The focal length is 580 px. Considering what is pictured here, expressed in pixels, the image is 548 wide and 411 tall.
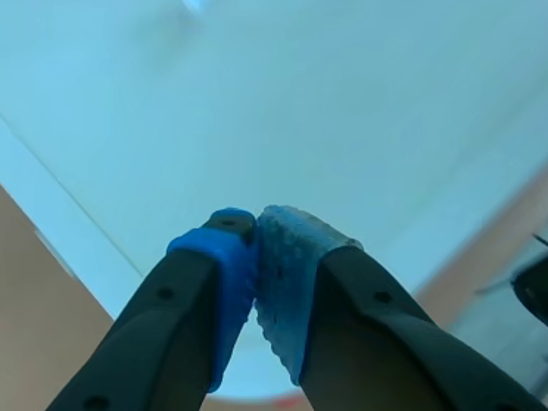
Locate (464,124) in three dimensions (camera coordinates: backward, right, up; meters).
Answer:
(-0.249, 0.078, 0.033)

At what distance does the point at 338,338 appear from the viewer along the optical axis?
0.313ft

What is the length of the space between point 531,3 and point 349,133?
95mm

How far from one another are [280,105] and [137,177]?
71 millimetres

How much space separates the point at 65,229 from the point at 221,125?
0.274 ft

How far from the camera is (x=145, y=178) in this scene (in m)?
0.255

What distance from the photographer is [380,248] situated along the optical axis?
238 mm

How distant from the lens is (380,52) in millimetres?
262

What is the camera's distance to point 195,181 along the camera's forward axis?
9.93 inches

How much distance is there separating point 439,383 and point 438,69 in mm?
208

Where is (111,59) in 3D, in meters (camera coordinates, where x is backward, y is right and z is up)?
(-0.274, -0.079, 0.071)

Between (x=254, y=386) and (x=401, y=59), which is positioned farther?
(x=401, y=59)

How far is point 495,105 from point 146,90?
15.1cm

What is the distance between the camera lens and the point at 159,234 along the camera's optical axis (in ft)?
0.809

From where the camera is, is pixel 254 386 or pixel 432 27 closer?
pixel 254 386

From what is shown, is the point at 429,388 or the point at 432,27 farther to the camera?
the point at 432,27

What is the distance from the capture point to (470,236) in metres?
0.240

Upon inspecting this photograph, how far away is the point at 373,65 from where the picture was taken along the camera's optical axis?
0.260 m

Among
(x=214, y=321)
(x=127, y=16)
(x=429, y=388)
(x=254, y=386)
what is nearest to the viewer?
(x=429, y=388)

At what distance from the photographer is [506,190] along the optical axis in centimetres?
24.3

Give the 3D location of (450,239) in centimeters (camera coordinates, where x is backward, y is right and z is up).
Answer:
(-23.9, 6.9, -1.4)

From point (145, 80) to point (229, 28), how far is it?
1.82 inches

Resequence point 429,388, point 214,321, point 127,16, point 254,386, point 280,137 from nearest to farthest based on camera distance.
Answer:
point 429,388 → point 214,321 → point 254,386 → point 280,137 → point 127,16
